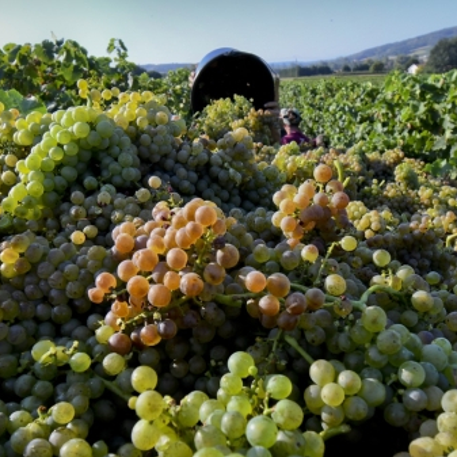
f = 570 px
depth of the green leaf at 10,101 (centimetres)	102
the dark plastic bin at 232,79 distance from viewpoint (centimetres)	247
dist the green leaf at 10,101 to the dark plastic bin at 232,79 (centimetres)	159
